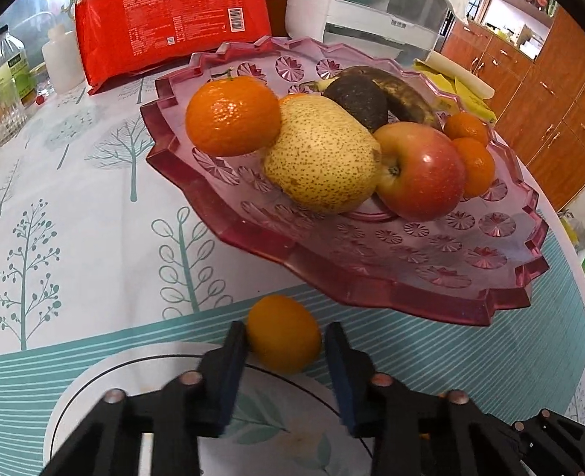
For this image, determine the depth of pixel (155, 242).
The depth of pixel (155, 242) is 14.3 cm.
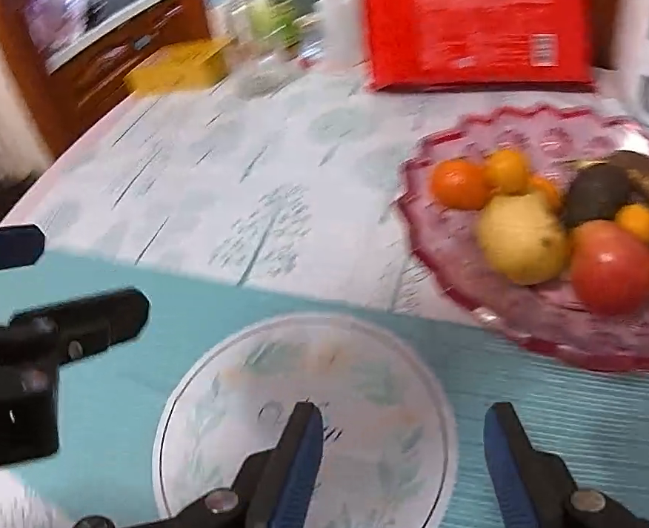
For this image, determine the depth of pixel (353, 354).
The depth of pixel (353, 354) is 30.8 cm.
